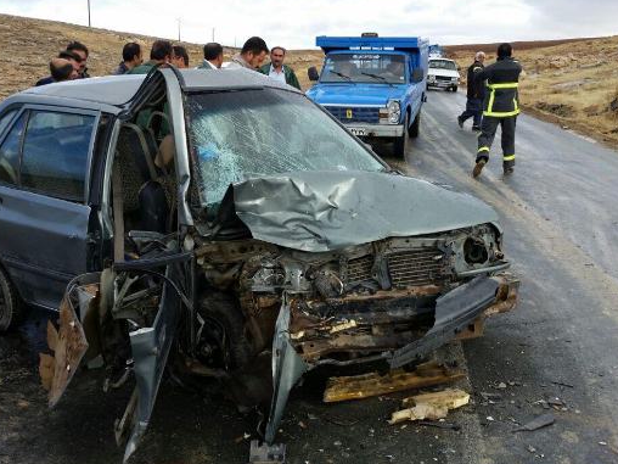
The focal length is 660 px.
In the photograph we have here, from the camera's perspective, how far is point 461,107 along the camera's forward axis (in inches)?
812

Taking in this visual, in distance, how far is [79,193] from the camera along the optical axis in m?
3.99

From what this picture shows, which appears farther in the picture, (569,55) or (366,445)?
(569,55)

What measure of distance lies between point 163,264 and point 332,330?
3.09ft

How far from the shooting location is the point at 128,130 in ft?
13.3

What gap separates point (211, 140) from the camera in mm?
3945

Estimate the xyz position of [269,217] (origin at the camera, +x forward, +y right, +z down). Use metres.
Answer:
(3.47, -0.21, -0.08)

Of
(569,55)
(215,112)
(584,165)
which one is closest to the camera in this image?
(215,112)

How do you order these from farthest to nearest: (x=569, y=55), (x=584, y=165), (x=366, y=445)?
(x=569, y=55), (x=584, y=165), (x=366, y=445)

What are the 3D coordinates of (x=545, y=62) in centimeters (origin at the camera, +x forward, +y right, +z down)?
(4200, 1522, -1088)

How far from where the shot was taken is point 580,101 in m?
21.2

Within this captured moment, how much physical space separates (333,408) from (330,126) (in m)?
2.14

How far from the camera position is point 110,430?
11.6ft

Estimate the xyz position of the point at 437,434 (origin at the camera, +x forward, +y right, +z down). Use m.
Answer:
(3.43, 0.67, 1.05)

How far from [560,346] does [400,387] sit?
131 cm

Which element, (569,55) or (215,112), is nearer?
(215,112)

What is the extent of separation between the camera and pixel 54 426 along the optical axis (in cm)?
357

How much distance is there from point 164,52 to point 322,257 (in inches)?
163

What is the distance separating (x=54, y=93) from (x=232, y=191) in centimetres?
180

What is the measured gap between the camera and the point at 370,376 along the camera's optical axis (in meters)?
3.85

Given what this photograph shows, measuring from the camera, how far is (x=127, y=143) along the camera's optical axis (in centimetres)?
404

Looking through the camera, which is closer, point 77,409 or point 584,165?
point 77,409

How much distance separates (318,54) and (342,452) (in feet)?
230
